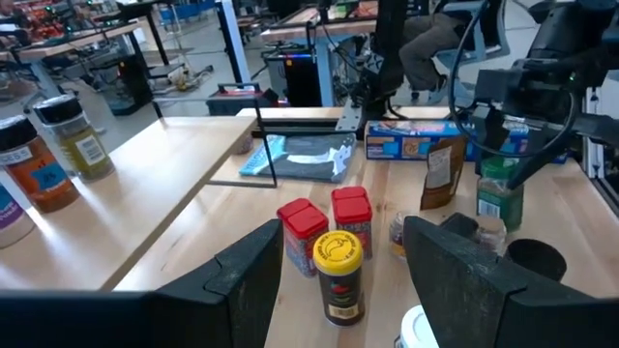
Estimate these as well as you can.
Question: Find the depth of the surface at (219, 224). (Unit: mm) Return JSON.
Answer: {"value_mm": 530}

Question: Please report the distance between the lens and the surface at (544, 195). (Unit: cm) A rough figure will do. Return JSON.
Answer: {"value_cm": 49}

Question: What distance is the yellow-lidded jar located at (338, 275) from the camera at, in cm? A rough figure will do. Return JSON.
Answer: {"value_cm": 30}

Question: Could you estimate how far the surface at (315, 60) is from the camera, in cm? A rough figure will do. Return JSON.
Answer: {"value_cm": 236}

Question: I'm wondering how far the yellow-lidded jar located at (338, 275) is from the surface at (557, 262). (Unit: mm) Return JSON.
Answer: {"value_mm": 188}

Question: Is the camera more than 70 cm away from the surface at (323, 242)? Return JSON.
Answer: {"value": false}

